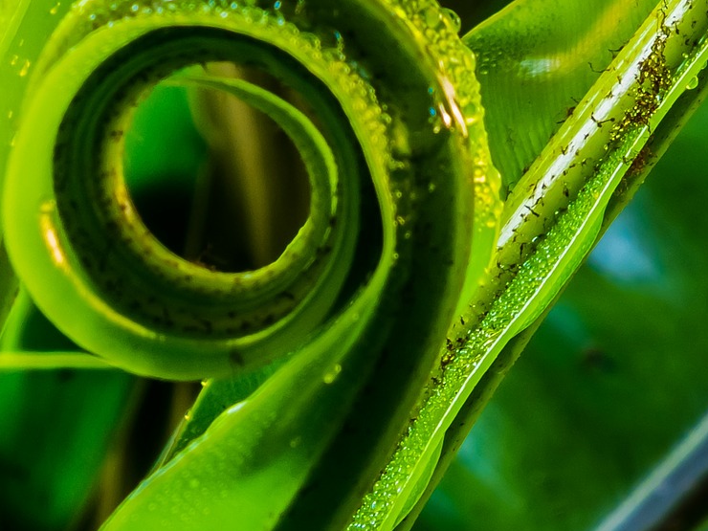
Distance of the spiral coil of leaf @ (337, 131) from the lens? Estimated at 14 cm.
